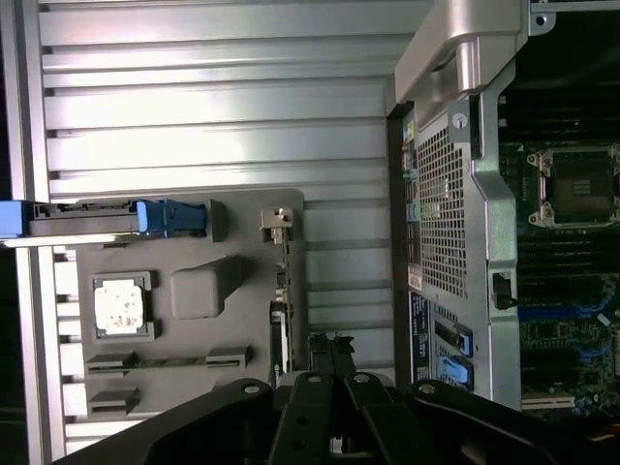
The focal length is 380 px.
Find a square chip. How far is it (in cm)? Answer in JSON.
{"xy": [582, 174], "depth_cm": 35.3}
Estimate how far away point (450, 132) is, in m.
0.22
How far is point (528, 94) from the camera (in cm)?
35.1
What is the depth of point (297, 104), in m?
0.37
